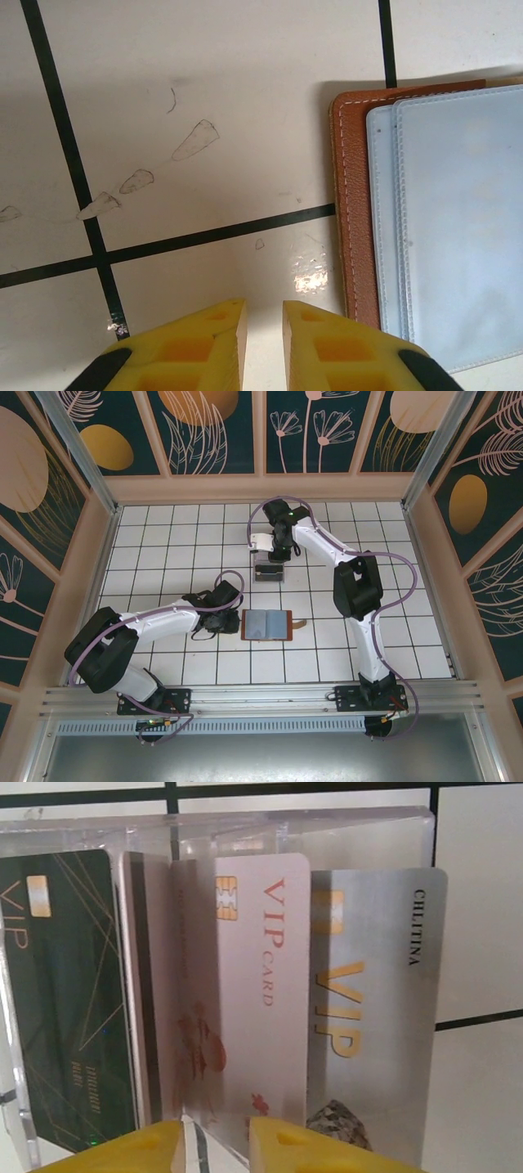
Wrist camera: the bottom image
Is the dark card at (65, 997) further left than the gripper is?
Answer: yes
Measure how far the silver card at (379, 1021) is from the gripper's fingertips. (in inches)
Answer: 2.0
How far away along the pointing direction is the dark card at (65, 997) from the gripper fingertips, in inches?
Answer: 1.3
